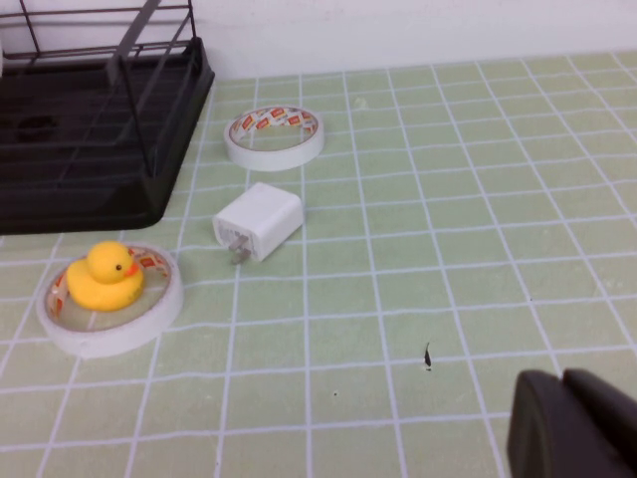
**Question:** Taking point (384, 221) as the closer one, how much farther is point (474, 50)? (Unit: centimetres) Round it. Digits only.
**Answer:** 19

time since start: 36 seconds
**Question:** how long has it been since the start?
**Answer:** it's been 36 seconds since the start.

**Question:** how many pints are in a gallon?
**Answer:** there are 8 pints in a gallon.

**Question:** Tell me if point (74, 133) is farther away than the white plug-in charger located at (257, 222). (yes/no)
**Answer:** Yes.

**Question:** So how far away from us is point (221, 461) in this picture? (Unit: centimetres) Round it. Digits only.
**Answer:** 30

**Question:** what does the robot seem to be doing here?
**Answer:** it seems to be moving a rubber duck into or out of one of the round white rings.

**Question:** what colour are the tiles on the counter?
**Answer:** pale green

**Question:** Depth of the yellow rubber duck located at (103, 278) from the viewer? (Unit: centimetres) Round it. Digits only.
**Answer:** 37

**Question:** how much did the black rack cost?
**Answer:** i can't tell what the rack cost from a photo.

